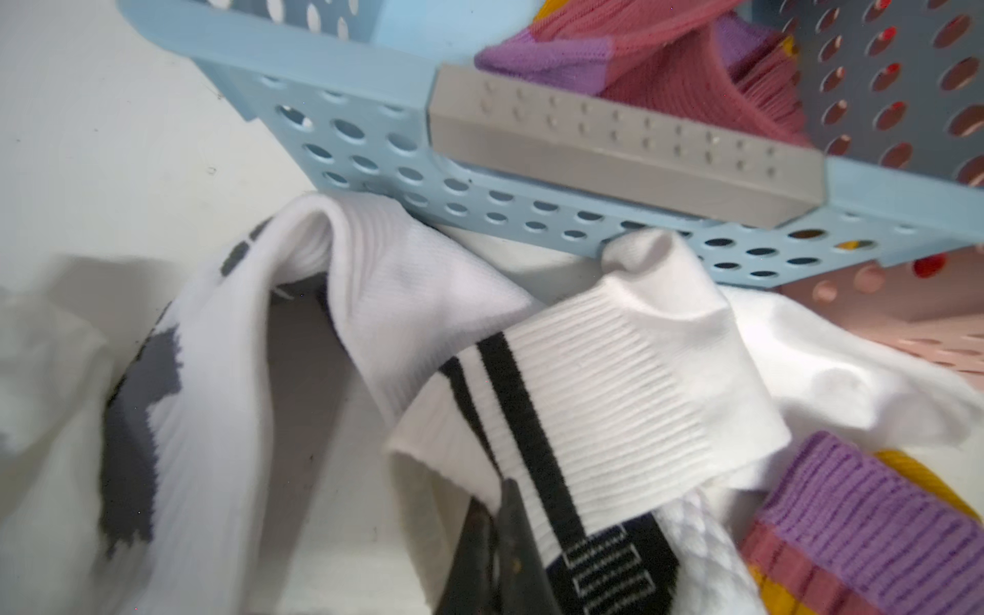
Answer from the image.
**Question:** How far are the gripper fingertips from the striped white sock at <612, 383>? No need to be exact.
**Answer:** About 5 centimetres.

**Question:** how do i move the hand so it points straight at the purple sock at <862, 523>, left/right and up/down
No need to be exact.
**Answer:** Right by 13 centimetres, down by 3 centimetres.

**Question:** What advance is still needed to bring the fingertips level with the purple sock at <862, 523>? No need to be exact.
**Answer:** About 1 centimetre.

